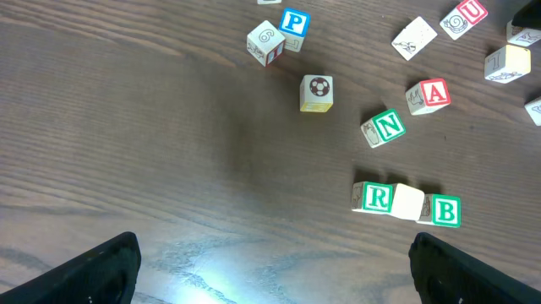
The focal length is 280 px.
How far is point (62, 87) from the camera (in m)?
0.292
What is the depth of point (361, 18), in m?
0.339
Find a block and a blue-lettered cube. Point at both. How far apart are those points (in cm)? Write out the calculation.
Block: at (416, 36), depth ≈ 30.7 cm
Blue-lettered cube: at (296, 19), depth ≈ 29.6 cm
Difference in the image plane ≈ 13.7 cm
Depth difference = 30.7 − 29.6 = 1.1 cm
Total distance = √(difference in the image plane² + depth difference²) = √(13.7² + 1.1²) = 13.7 cm
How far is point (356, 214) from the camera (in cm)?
29.3
